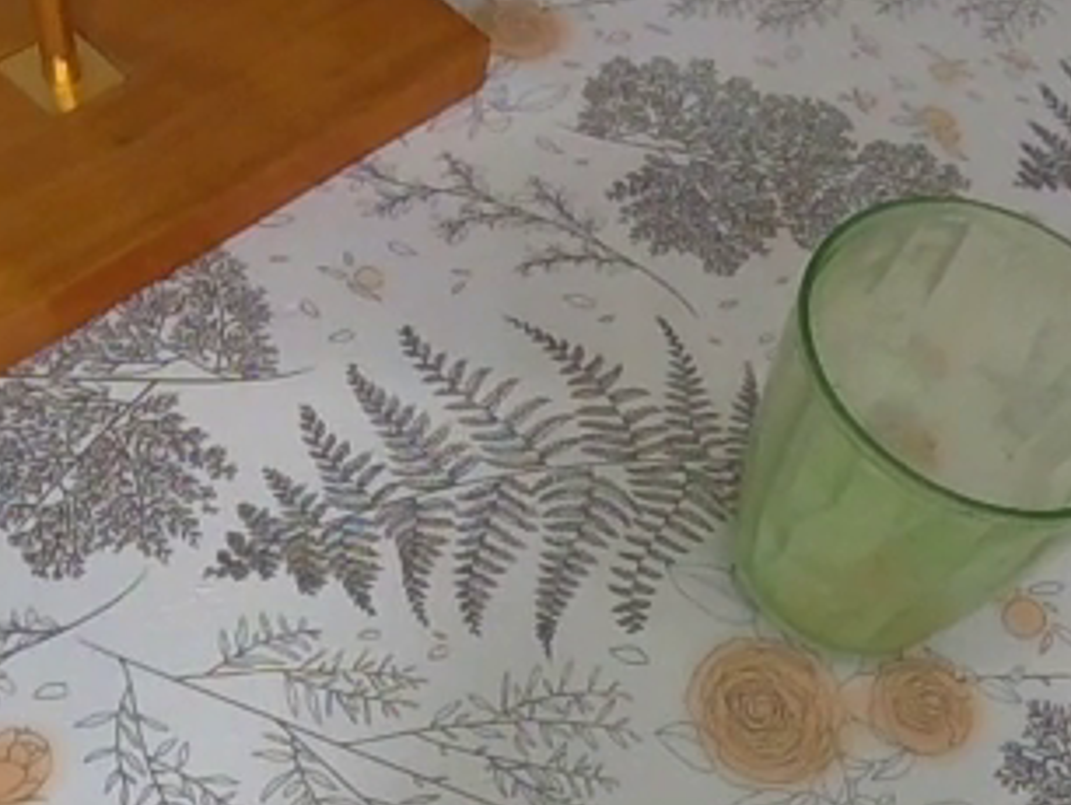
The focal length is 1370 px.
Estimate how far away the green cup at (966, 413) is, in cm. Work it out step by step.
Physical size ≈ 10.5 cm
Endpoints: (888, 652), (1031, 220)
Apparent size = √((1031 − 888)² + (652 − 220)²) = 455 px
Depth = focal length × physical size ÷ apparent size = 1370 × 10.5 ÷ 455 = 31.6 cm
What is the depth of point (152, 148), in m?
0.36
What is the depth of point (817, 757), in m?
0.33
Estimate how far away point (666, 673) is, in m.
0.34
